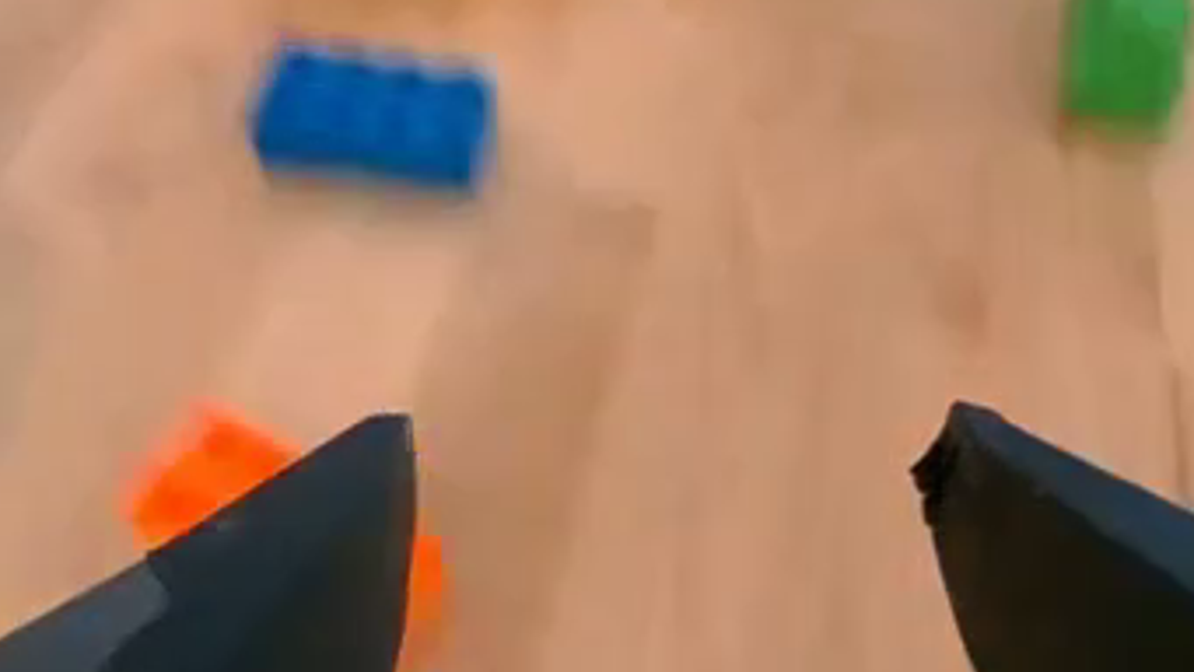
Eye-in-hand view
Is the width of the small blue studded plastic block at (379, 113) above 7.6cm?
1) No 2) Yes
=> 1)
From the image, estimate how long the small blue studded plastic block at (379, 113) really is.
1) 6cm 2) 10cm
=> 1)
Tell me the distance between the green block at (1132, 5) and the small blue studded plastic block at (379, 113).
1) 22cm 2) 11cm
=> 1)
